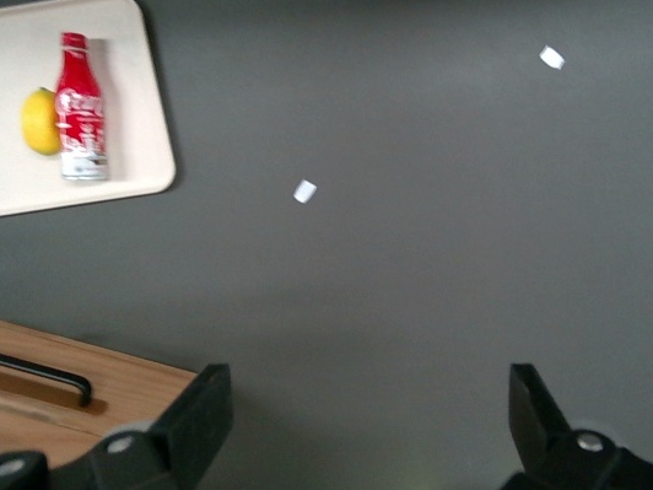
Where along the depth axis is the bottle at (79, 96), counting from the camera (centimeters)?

59.8

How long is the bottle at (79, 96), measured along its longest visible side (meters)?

0.186

